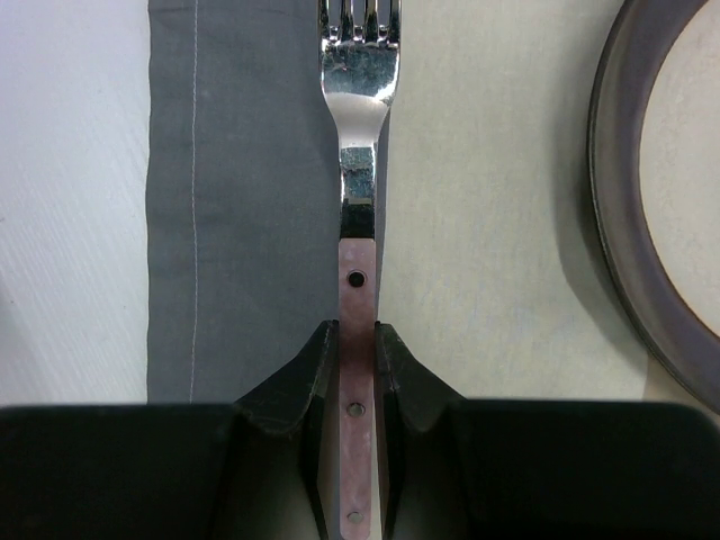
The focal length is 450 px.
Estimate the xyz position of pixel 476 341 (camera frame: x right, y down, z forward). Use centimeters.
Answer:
(4.9, 3.0, 18.1)

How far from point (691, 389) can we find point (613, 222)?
0.07 m

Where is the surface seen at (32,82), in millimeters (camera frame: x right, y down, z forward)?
(-130, -75, 176)

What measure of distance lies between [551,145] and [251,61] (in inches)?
4.91

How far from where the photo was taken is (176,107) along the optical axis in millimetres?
176

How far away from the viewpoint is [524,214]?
17.9 centimetres

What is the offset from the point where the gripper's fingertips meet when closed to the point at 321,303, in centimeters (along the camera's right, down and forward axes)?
(-1.4, -0.7, 3.1)

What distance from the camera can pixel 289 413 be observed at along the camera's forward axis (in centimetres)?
7.3

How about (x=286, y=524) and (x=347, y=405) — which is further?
(x=347, y=405)

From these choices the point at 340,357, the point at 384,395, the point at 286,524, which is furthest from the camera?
the point at 340,357

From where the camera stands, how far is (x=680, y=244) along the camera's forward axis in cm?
17.4

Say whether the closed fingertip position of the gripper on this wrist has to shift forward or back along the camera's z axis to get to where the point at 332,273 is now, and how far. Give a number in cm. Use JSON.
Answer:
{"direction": "forward", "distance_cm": 3.0}

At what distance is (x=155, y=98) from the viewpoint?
6.92 inches

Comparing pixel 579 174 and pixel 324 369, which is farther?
pixel 579 174

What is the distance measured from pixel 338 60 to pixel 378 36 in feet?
0.04

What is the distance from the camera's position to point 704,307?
175 mm

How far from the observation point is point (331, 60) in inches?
5.07

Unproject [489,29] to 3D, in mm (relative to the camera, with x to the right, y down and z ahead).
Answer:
(53, -95, 175)

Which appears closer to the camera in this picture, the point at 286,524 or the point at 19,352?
the point at 286,524

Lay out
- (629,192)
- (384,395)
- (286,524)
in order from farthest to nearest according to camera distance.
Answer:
(629,192)
(384,395)
(286,524)

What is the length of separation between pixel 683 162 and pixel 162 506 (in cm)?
20.9

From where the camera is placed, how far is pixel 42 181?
0.586 feet

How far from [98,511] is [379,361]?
0.08m

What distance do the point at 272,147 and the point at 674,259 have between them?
165 millimetres

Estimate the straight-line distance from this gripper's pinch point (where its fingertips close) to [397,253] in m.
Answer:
0.04

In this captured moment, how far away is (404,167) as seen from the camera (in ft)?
0.58

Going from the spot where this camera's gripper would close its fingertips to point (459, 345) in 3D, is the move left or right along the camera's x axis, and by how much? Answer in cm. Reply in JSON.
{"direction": "right", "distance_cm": 4.2}
